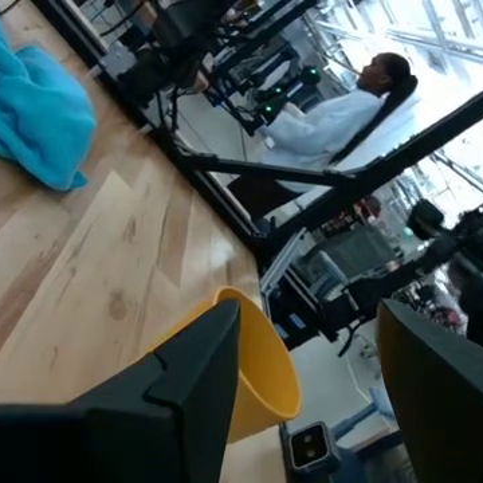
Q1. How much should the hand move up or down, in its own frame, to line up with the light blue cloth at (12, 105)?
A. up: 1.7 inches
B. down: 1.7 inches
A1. A

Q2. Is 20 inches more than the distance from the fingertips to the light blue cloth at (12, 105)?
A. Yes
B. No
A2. A

